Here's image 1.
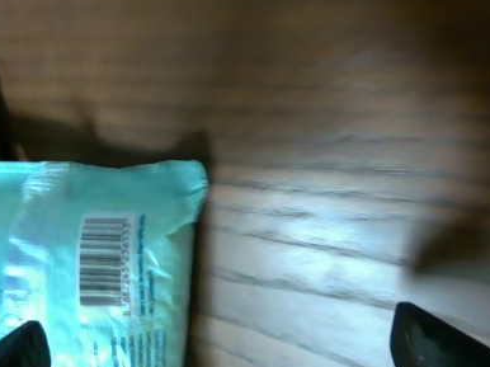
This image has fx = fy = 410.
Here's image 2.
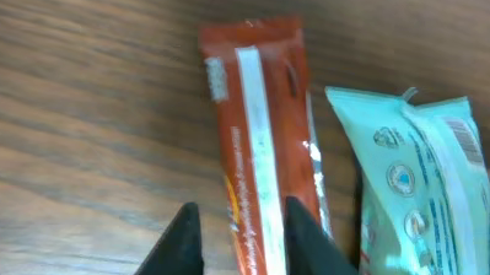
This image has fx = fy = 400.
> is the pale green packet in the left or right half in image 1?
left
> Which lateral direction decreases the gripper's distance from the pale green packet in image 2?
right
